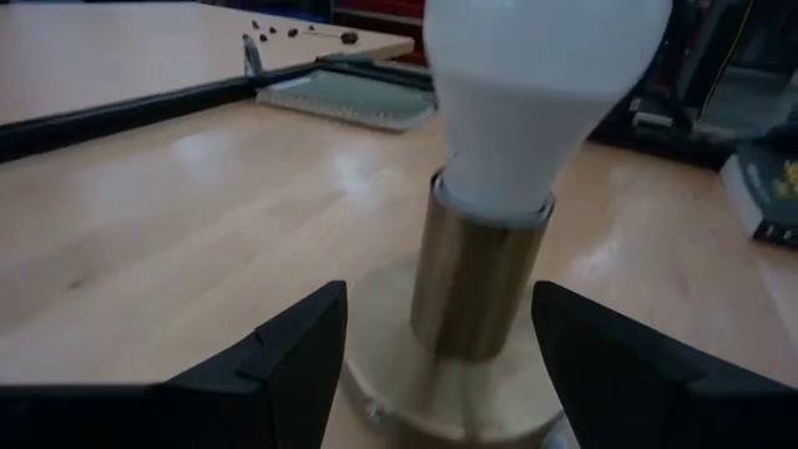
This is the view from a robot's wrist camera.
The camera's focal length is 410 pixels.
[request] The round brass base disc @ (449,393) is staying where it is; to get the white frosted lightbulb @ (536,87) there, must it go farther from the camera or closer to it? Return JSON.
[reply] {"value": "farther"}
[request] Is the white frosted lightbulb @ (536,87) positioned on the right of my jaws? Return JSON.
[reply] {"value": true}
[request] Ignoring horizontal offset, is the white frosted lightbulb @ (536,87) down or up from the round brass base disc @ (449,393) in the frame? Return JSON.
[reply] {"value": "up"}
